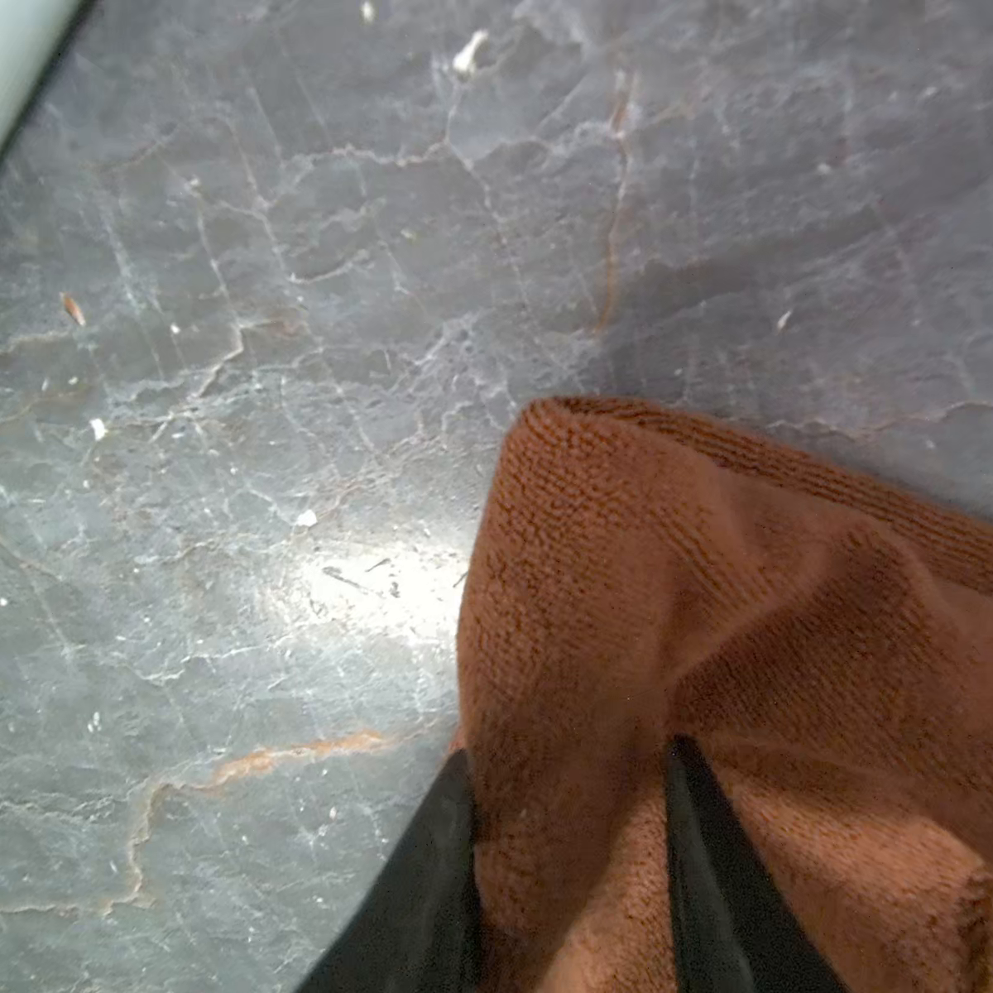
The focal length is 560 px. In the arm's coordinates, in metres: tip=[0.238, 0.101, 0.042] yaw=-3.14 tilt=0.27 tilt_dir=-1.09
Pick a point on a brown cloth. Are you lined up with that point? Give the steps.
Brown cloth: pixel (859, 618)
Where the gripper would land: (573, 802)
Offset right in the picture: about 0.051 m
Offset up in the picture: about 0.026 m
Picture right, in the arm's axes = (cos(yaw), sin(yaw)) = (cos(-3.14), sin(-3.14)) = (-1.000, -0.002)
Picture up, in the arm's axes = (-sin(yaw), cos(yaw)) = (0.002, -1.000)
Move = offset right * picture right + offset up * picture up = 0.051 * (-1.000, -0.002) + 0.026 * (0.002, -1.000) = (-0.051, -0.026) m
Target = tip + move = (0.238, 0.101) + (-0.051, -0.026) = (0.187, 0.075) m
Length of the move = sqrt((-0.051)^2 + (-0.026)^2) = 0.057 m
Lined up (within 0.02 m)? 0.057 >= 0.02, so no
